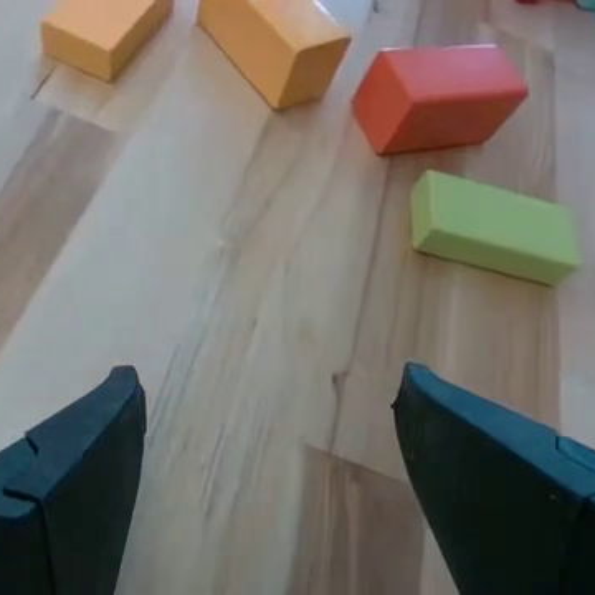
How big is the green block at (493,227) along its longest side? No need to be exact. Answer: approximately 6 centimetres
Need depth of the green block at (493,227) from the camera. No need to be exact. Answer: approximately 20 centimetres
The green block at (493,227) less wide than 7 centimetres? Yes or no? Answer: yes
